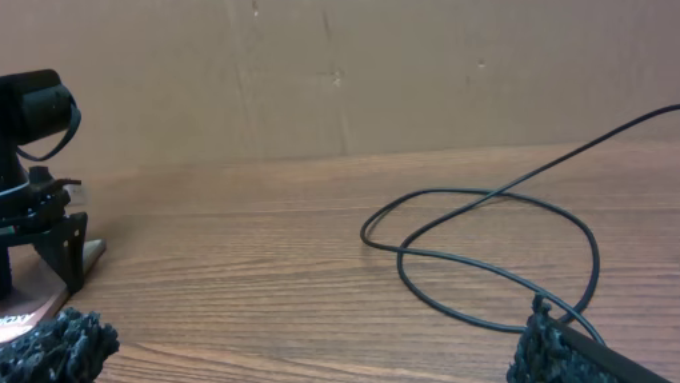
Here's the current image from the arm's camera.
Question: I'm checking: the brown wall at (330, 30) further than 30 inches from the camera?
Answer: No.

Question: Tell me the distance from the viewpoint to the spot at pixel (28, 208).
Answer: 15.2 inches.

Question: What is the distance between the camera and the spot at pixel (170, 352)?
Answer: 13.8 inches.

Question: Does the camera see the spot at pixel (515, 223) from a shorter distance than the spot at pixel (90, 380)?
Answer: No.

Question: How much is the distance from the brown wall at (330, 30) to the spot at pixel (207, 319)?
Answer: 15.7 inches.

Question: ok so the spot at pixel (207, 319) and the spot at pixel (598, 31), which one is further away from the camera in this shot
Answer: The spot at pixel (598, 31).

